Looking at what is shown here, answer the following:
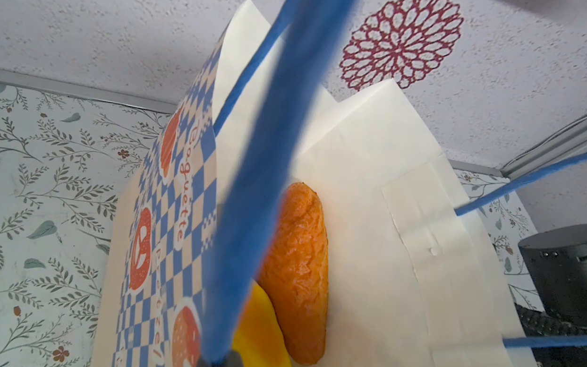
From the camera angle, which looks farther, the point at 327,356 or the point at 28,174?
the point at 28,174

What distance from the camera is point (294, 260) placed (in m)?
0.27

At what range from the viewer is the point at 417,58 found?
22.23 inches

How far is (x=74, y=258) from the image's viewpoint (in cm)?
32.4

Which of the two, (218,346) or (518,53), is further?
(518,53)

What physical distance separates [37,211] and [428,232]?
0.41 meters

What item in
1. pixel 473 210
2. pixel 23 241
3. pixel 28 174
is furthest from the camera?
pixel 28 174

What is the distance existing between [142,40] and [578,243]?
50.2 centimetres

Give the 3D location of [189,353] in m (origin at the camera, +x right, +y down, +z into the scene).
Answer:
(-0.036, 0.054, 0.102)

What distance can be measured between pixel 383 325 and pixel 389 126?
141mm

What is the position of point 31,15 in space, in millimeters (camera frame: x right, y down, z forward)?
(-349, -213, 364)

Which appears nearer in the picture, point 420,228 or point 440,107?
point 420,228

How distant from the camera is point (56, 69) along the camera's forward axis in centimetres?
42.9

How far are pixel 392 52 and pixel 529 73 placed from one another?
262 mm

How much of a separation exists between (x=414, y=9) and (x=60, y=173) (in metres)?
0.53

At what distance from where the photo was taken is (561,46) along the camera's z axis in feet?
2.00

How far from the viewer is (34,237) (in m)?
0.31

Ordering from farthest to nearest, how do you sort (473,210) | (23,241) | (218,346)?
1. (23,241)
2. (473,210)
3. (218,346)

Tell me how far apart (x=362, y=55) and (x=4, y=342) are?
1.913ft

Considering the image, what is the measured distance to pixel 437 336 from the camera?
0.23m

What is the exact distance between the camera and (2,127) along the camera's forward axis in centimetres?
35.4

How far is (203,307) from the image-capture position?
0.10 meters

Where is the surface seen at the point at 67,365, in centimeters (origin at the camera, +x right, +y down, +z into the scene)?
(-22.7, 17.3, 27.7)
